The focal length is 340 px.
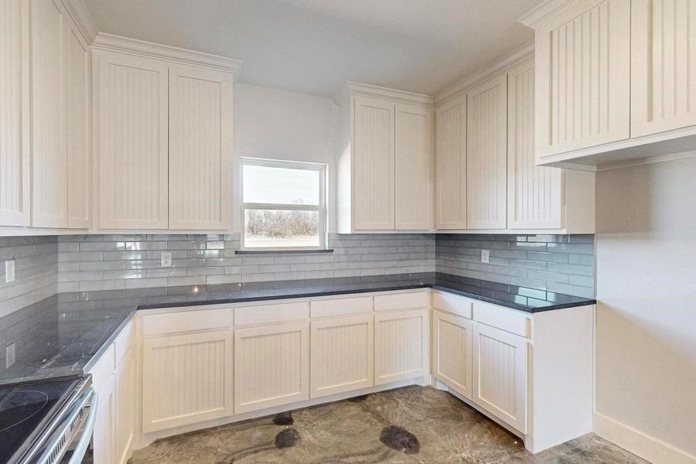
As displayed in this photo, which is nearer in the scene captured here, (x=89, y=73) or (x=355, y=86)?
(x=89, y=73)

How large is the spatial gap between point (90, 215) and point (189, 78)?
1150 mm

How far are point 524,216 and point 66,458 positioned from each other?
2.59 metres

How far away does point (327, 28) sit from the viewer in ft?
7.06

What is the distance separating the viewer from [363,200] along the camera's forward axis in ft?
9.90

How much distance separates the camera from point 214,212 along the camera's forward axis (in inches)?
100

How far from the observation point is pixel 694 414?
1.85 metres

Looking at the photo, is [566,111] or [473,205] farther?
[473,205]

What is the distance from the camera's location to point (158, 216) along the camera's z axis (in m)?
2.39

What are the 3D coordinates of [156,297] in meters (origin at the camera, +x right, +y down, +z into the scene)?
(-1.29, 0.44, 2.32)

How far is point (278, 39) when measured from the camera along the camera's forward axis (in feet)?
7.44

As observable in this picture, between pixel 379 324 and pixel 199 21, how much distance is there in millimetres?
2434

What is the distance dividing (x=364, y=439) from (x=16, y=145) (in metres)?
2.38

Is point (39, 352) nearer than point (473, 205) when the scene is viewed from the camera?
Yes

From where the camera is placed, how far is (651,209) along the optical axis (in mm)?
2053

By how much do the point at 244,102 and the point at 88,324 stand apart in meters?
2.04

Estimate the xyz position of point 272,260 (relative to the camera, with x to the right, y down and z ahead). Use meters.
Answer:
(-0.66, 0.25, 3.02)

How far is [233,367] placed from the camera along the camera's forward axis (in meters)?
2.34

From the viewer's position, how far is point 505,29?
2158 mm

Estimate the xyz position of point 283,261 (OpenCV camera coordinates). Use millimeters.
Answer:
(-574, 265, 3057)

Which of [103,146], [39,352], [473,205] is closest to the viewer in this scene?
[39,352]

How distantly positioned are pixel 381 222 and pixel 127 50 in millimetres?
2239

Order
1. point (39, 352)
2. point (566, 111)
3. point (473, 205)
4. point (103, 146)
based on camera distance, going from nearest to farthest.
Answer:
point (39, 352) < point (566, 111) < point (103, 146) < point (473, 205)
